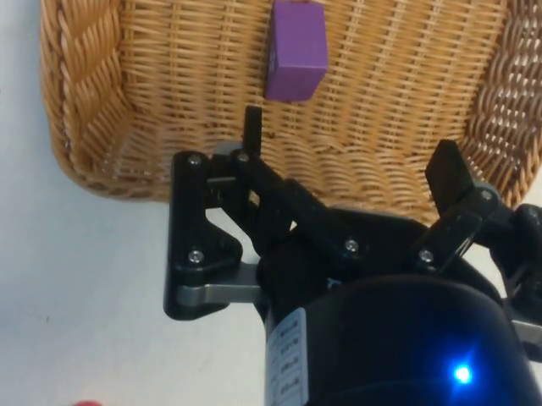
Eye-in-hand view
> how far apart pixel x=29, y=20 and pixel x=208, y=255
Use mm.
Taking depth into account, pixel x=29, y=20 and pixel x=208, y=255 are 224 mm apart.
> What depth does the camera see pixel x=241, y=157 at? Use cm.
From the lens, pixel x=241, y=157 is about 17.6 cm away.
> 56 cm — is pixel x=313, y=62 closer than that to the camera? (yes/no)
Yes
